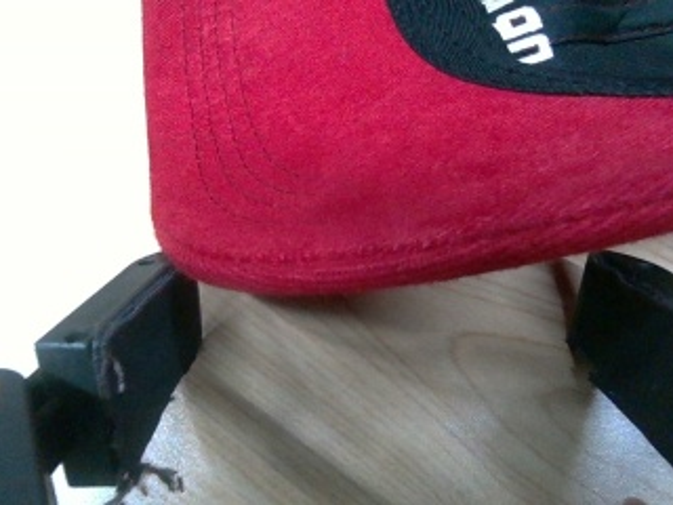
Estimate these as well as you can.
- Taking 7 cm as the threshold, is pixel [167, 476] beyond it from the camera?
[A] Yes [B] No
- A
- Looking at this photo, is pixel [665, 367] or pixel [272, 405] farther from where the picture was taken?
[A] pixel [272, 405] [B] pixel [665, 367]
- A
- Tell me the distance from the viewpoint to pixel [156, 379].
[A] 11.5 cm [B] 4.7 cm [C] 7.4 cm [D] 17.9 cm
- C
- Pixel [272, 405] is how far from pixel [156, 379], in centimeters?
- 2.9 cm.
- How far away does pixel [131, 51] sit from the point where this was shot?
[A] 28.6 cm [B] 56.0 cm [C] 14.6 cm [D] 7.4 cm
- C
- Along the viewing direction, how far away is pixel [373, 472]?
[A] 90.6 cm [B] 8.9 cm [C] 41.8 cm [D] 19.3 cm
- B
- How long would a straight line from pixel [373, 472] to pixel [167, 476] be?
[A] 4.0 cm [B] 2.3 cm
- A
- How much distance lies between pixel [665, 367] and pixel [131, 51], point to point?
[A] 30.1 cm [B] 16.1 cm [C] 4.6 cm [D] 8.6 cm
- B
